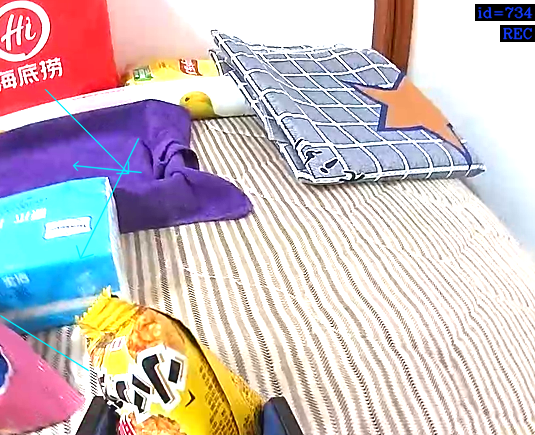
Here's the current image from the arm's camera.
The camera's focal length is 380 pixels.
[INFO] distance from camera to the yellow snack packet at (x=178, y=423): 8 centimeters
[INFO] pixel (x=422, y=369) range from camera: 20 centimeters
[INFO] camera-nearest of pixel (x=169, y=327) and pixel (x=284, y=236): pixel (x=169, y=327)
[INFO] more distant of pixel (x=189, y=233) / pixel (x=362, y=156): pixel (x=362, y=156)
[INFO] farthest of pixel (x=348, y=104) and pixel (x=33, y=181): pixel (x=348, y=104)
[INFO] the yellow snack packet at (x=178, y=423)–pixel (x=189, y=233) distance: 21 centimeters
